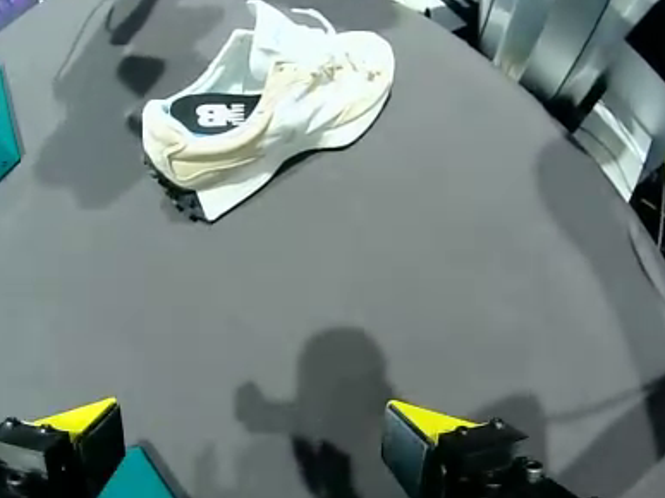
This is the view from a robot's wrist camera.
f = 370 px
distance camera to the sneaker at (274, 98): 0.27 m
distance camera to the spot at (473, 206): 0.35 m
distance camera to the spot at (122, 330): 0.28 m
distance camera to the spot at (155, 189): 0.34 m
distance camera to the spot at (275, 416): 0.27 m
